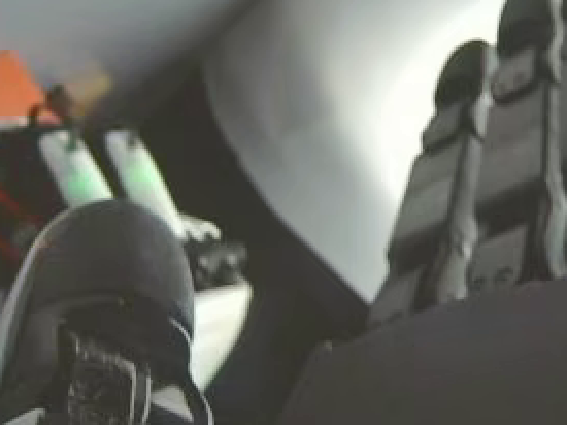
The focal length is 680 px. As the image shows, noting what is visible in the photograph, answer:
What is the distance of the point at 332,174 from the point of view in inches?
21.59

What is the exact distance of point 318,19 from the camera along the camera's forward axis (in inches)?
19.07

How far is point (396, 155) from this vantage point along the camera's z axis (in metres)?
0.500

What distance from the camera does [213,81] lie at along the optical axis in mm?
610

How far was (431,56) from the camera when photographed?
440mm

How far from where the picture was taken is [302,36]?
0.504 metres

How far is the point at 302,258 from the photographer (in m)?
0.611

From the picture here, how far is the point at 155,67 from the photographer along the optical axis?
55.0 cm

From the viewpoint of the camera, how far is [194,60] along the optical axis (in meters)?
0.598
